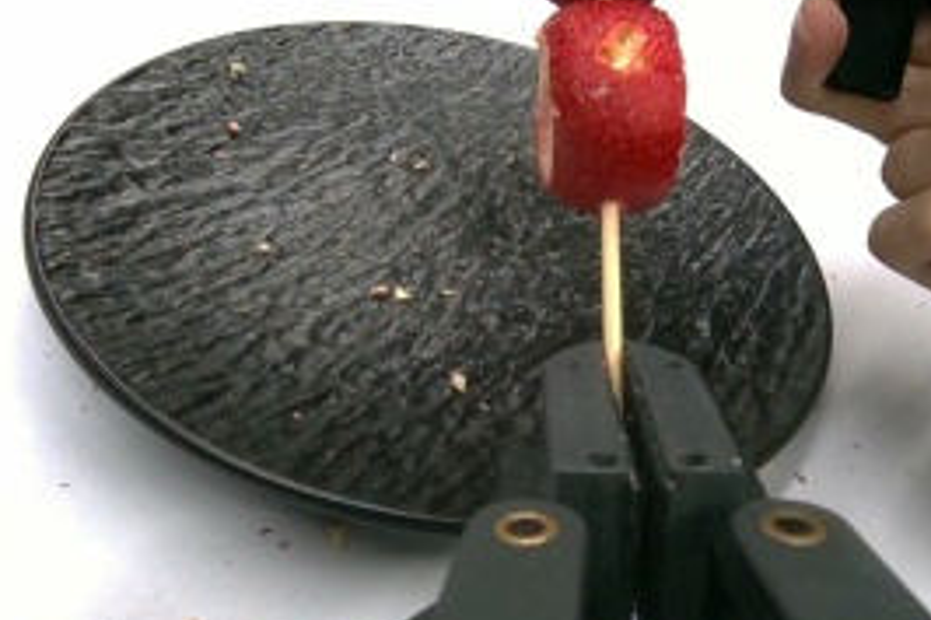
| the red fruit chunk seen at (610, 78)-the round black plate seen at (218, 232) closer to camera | red fruit chunk |
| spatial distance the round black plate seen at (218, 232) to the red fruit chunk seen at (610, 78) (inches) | 5.2 |
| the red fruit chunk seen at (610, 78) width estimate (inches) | 0.7 |
